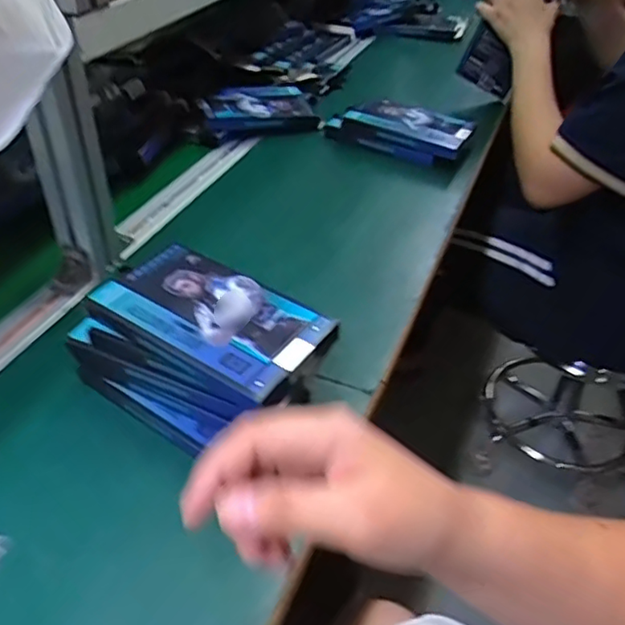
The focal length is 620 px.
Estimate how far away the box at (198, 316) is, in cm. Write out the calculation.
Edge pixels: (116, 277), (303, 371)
Real size ≈ 15.5 cm
Apparent size = √((303 − 116)² + (371 − 277)²) = 209 px
Depth = focal length × real size / apparent size = 620 × 15.5 / 209 = 46.0 cm
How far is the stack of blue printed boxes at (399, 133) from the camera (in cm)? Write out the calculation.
Edge pixels: (334, 115), (464, 150)
Real size ≈ 19.0 cm
Apparent size = √((464 − 334)² + (150 − 115)²) = 135 px
Depth = focal length × real size / apparent size = 620 × 19.0 / 135 = 87.3 cm
